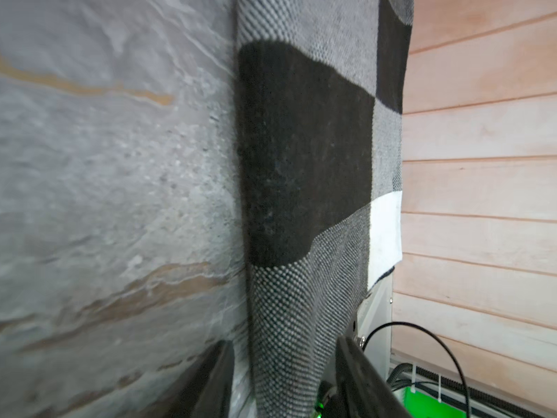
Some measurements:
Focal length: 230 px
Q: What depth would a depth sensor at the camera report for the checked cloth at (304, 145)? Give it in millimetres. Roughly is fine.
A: 89 mm
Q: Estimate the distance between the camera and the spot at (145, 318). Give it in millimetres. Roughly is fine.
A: 68 mm
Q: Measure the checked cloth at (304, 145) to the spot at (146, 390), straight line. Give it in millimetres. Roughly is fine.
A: 90 mm
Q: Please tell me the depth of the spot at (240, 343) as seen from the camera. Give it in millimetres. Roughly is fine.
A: 100 mm
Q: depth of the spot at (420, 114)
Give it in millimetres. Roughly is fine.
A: 356 mm
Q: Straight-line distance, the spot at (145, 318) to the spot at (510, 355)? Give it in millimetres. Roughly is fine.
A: 551 mm
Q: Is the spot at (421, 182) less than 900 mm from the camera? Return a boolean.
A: True
